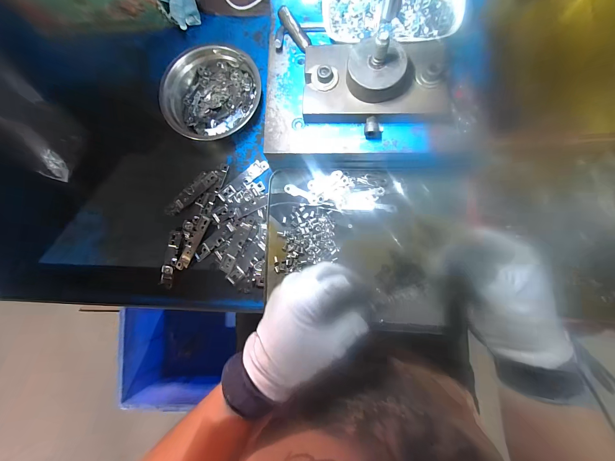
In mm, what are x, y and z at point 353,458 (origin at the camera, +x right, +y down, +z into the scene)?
(34, 169, 194)

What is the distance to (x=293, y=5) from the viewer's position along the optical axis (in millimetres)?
312

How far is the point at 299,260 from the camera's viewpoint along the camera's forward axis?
1.103 ft

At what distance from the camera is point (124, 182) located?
1.412 ft

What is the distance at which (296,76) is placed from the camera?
1.021ft

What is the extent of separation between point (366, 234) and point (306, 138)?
0.459 ft

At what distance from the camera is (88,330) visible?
84.35 inches

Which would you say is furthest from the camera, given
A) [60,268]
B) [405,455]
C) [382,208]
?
[60,268]

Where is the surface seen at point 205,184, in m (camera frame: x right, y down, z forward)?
(-0.157, -0.071, 0.407)

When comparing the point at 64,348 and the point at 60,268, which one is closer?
the point at 60,268

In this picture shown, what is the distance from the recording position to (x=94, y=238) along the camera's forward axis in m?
0.429

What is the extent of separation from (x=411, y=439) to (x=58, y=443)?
2.746 m

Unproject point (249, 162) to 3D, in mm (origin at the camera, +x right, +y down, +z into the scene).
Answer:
(-92, -106, 413)

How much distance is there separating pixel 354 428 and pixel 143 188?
0.447 m

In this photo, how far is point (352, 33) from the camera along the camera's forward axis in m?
0.286

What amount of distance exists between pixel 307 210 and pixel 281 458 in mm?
245

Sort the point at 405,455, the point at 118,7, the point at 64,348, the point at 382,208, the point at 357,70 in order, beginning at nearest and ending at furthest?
1. the point at 405,455
2. the point at 357,70
3. the point at 382,208
4. the point at 118,7
5. the point at 64,348

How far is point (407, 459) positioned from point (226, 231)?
0.329m

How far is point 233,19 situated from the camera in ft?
1.449

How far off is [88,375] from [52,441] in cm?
40.2

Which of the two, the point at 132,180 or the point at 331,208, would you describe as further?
the point at 132,180

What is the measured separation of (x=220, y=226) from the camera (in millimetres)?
401
